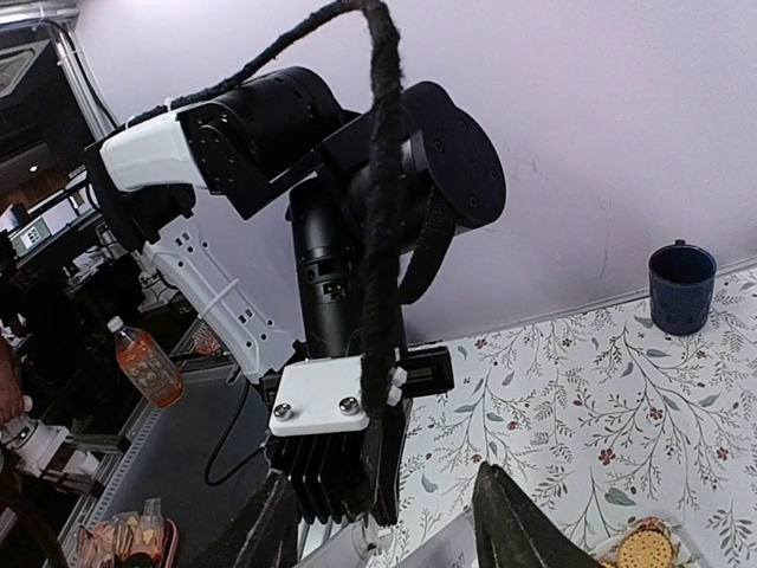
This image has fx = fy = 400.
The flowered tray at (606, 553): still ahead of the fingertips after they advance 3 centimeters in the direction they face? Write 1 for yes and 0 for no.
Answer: 1
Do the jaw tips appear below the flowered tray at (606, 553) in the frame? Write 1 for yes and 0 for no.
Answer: 0
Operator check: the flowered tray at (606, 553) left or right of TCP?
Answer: right
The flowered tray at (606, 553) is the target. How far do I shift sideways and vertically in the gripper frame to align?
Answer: 19.0 centimeters to the right, 22.7 centimeters down
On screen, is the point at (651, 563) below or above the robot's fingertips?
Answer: below
